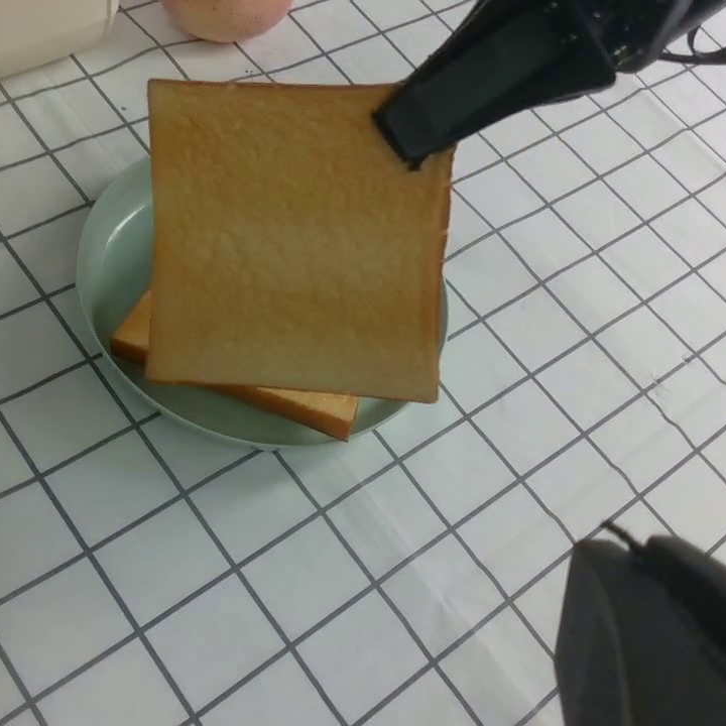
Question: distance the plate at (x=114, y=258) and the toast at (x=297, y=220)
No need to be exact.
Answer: 155 mm

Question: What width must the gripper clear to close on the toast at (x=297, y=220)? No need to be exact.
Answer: 105 mm

